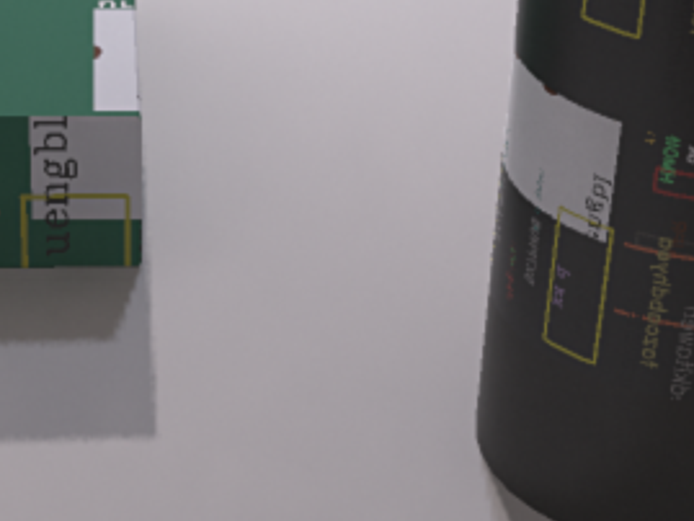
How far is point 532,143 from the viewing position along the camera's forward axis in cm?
39.6

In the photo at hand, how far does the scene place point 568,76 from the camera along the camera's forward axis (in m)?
0.380

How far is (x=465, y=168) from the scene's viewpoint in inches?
22.70

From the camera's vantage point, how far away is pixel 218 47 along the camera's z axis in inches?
25.47

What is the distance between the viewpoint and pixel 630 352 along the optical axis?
0.395 meters

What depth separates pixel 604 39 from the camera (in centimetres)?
36.9
